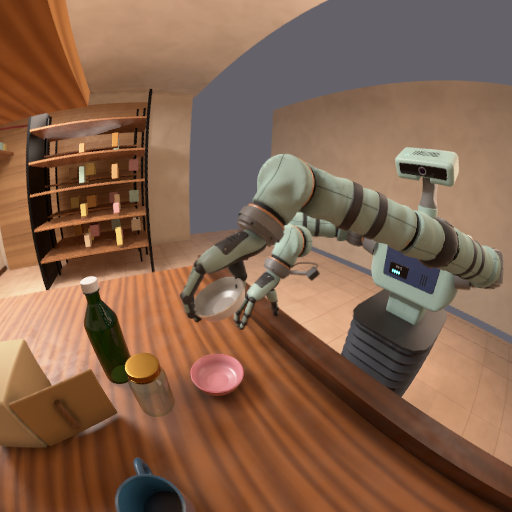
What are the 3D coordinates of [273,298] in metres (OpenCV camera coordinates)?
(0.040, 0.096, 0.502)

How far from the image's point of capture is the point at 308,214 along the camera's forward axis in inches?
11.64

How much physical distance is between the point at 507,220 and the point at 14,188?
760.9cm

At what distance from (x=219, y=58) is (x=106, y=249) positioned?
3141 millimetres

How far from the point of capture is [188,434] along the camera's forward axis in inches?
10.67

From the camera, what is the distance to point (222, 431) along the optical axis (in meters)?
0.285

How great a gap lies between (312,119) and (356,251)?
282.0cm

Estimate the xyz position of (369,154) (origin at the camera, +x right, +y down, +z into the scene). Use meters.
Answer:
(1.872, -1.674, 3.115)

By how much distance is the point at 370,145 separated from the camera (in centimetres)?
305.3

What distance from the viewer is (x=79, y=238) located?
9.815ft

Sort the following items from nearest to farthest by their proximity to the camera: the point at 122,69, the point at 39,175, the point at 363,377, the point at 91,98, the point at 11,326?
the point at 363,377 < the point at 11,326 < the point at 39,175 < the point at 122,69 < the point at 91,98

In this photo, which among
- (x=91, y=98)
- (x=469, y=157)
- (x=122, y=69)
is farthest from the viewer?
(x=91, y=98)

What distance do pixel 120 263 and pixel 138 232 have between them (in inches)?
25.23

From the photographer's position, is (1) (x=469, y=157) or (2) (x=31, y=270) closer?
(1) (x=469, y=157)

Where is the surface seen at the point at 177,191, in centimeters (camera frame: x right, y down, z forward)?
(-160.6, -132.0, 427.5)

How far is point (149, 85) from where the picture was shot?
2934 millimetres

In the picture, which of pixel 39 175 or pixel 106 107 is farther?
pixel 106 107

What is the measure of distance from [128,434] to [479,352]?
9.555 feet

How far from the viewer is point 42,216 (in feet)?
7.170

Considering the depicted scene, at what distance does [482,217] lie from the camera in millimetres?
1781

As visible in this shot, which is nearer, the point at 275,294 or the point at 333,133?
the point at 275,294

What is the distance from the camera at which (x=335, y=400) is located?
345mm

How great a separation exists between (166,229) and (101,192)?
157.1cm
